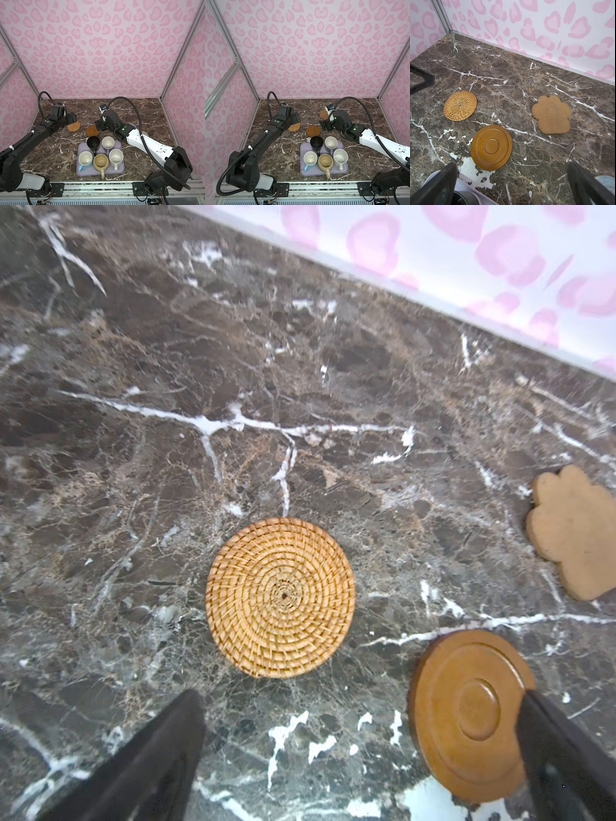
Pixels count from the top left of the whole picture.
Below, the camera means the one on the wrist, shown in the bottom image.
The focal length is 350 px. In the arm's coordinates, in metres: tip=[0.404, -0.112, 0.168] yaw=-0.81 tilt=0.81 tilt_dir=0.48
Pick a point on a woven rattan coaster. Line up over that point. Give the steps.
Woven rattan coaster: at (280, 597)
Where the gripper would land: (290, 663)
Gap right in the picture ≈ -0.008 m
Gap up in the picture ≈ 0.042 m
Picture right, in the arm's axes = (cos(yaw), sin(yaw)) = (cos(-0.81), sin(-0.81)) = (0.689, -0.724)
Picture up, in the arm's axes = (-sin(yaw), cos(yaw)) = (0.724, 0.689)
Move = gap right × picture right + gap up × picture up = -0.008 × (0.689, -0.724) + 0.042 × (0.724, 0.689) = (0.025, 0.035) m
New position = tip + move = (0.404, -0.112) + (0.025, 0.035) = (0.429, -0.077) m
Length of the move = √(0.025² + 0.035²) = 0.043 m
Lined up to begin with (within 0.02 m)? 0.043 ≥ 0.02, so no
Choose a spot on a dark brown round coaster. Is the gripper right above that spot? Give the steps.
Dark brown round coaster: at (469, 706)
Where the gripper would land: (290, 663)
Gap right in the picture ≈ 0.137 m
Gap up in the picture ≈ -0.033 m
Picture right, in the arm's axes = (cos(yaw), sin(yaw)) = (cos(-0.81), sin(-0.81)) = (0.689, -0.724)
Picture up, in the arm's axes = (-sin(yaw), cos(yaw)) = (0.724, 0.689)
Move = gap right × picture right + gap up × picture up = 0.137 × (0.689, -0.724) + (-0.033) × (0.724, 0.689) = (0.071, -0.122) m
New position = tip + move = (0.404, -0.112) + (0.071, -0.122) = (0.475, -0.234) m
Length of the move = √(0.071² + (-0.122)²) = 0.141 m
Lined up (within 0.02 m)? 0.141 ≥ 0.02, so no
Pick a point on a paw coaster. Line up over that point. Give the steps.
Paw coaster: at (579, 532)
Where the gripper would land: (290, 663)
Gap right in the picture ≈ 0.275 m
Gap up in the picture ≈ 0.103 m
Picture right, in the arm's axes = (cos(yaw), sin(yaw)) = (cos(-0.81), sin(-0.81)) = (0.689, -0.724)
Picture up, in the arm's axes = (-sin(yaw), cos(yaw)) = (0.724, 0.689)
Move = gap right × picture right + gap up × picture up = 0.275 × (0.689, -0.724) + 0.103 × (0.724, 0.689) = (0.264, -0.128) m
New position = tip + move = (0.404, -0.112) + (0.264, -0.128) = (0.668, -0.240) m
Length of the move = √(0.264² + (-0.128)²) = 0.293 m
Lined up to begin with (within 0.02 m)? 0.293 ≥ 0.02, so no
